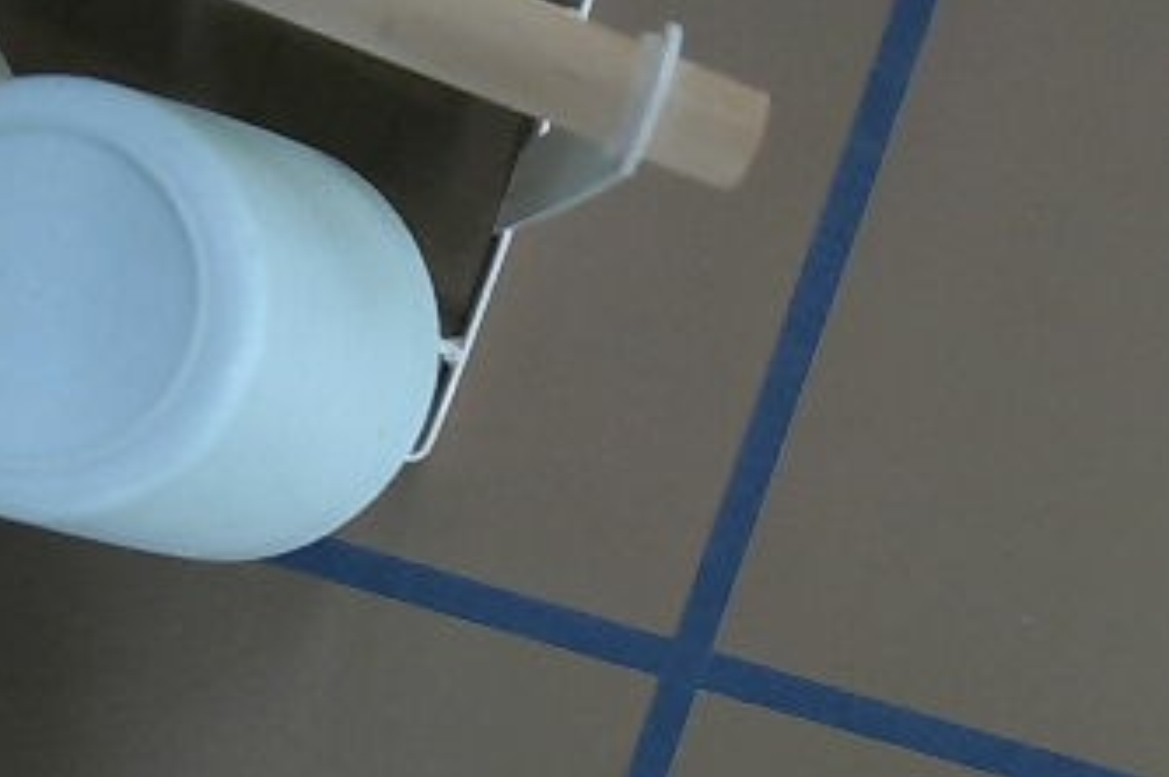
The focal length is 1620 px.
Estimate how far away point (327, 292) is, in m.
0.23
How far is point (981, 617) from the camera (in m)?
0.40
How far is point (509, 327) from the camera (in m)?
0.37
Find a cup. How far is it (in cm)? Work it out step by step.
Pixel: (138, 323)
Endpoints: (84, 533), (191, 109)
Span in pixels = sqrt((191 - 84)^2 + (533 - 109)^2) = 437 px
True span: about 5.7 cm
Depth = focal length * true span / span in pixels = 1620 * 5.7 / 437 = 21.1 cm
